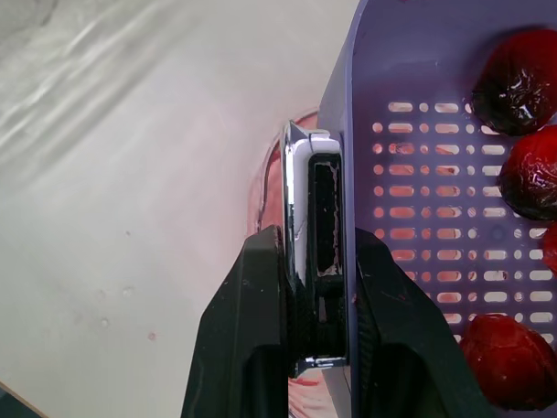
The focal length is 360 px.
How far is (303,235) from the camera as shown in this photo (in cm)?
7.0

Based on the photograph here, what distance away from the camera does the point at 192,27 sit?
9.24 inches

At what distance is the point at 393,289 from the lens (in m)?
0.065

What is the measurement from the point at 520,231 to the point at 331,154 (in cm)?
11.4

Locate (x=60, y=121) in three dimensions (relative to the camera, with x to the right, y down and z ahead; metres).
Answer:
(-0.133, -0.054, 0.215)

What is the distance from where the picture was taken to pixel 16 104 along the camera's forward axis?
21.0 centimetres

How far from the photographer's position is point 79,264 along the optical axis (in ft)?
0.697

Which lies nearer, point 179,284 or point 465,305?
point 465,305

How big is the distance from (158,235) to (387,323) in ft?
0.617

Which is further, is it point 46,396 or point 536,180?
point 46,396

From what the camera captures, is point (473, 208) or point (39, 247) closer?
point (473, 208)

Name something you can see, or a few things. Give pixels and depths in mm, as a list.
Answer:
- cherries (520, 69): 120 mm
- handle (315, 197): 70 mm

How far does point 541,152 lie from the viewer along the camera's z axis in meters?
0.128

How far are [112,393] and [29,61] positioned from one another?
205 millimetres

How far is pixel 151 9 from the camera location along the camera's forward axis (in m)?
0.230

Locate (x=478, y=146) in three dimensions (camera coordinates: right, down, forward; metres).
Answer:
(0.079, -0.025, 0.141)

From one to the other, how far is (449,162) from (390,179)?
25 mm

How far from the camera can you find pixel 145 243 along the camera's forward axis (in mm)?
221
